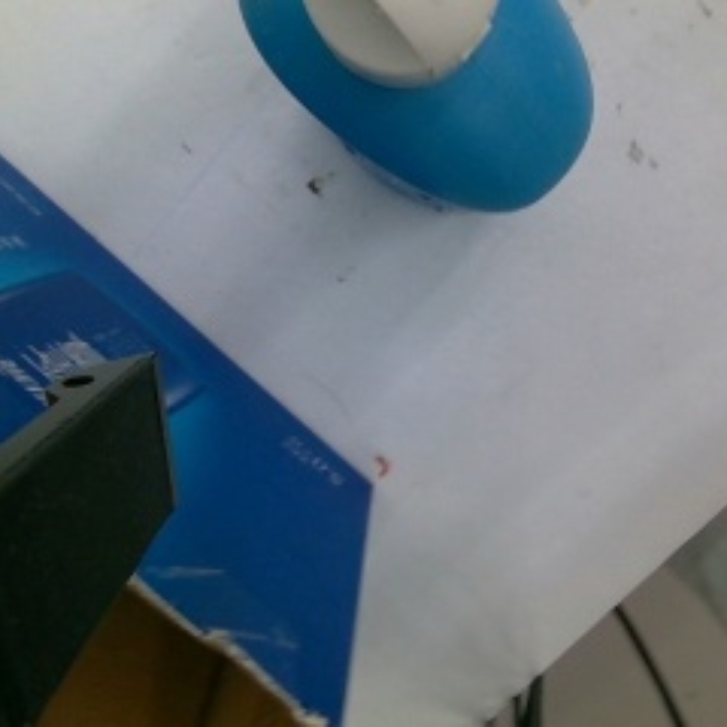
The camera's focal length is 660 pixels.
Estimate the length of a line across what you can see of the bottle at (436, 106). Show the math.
Physical size ≈ 6.3 cm
Opposite edges: (304, 106), (592, 106)
Size in the image = 592 − 304 = 288 px
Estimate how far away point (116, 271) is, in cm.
28.2
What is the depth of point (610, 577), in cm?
34.1
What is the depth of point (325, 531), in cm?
24.7
